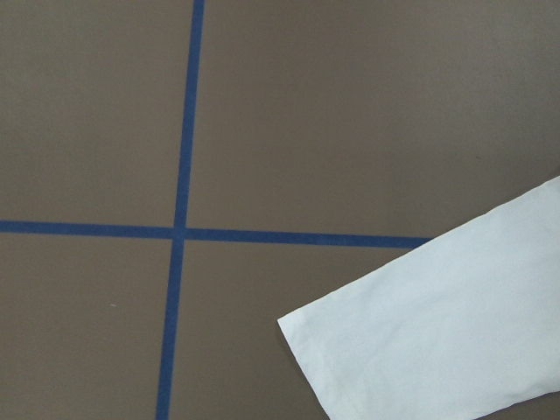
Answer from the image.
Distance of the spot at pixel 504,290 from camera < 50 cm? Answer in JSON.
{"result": true}

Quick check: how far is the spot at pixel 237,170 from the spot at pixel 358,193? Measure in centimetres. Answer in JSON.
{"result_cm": 10.6}

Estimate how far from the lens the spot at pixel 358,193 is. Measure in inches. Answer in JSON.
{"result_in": 13.8}

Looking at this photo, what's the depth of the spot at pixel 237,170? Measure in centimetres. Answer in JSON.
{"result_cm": 34.8}

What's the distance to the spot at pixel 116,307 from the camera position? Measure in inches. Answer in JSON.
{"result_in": 12.7}

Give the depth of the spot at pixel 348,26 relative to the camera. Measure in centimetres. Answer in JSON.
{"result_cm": 37.8}

